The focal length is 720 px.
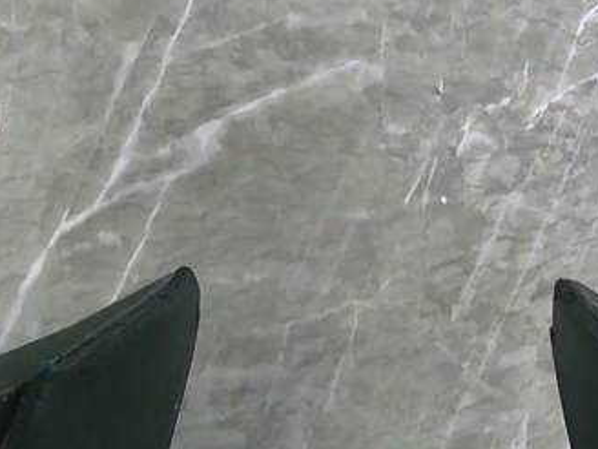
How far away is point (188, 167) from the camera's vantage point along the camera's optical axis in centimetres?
29.9

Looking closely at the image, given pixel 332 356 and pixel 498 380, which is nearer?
pixel 332 356

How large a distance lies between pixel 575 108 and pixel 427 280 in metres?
0.137

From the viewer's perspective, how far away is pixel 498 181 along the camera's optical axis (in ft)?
1.191

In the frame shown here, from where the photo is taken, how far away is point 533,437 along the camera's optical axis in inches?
14.63

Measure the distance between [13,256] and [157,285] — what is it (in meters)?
0.154

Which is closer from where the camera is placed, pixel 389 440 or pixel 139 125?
pixel 139 125

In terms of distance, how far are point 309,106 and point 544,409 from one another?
0.207 m

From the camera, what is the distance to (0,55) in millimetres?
273

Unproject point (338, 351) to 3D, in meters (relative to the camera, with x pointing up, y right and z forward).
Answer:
(-0.057, 0.018, 0.326)

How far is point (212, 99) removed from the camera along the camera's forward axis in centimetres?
30.3

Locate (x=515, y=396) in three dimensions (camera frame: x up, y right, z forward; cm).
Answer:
(-9.1, 11.4, 36.7)

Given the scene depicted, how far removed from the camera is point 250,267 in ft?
1.017

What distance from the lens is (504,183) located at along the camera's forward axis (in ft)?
1.194

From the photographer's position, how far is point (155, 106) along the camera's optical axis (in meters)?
0.294

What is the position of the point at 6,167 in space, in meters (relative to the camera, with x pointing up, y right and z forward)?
(0.021, -0.105, 0.274)

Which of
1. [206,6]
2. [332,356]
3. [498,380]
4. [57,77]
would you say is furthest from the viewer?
[498,380]

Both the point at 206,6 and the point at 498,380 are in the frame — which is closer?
the point at 206,6

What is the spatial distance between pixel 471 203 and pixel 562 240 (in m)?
0.066

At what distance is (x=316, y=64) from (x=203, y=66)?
5.2 cm

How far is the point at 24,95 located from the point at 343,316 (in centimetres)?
15.8

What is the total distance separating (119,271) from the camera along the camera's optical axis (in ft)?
0.948

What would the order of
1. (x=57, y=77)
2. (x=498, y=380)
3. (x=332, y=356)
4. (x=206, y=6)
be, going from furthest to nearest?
(x=498, y=380) → (x=332, y=356) → (x=206, y=6) → (x=57, y=77)
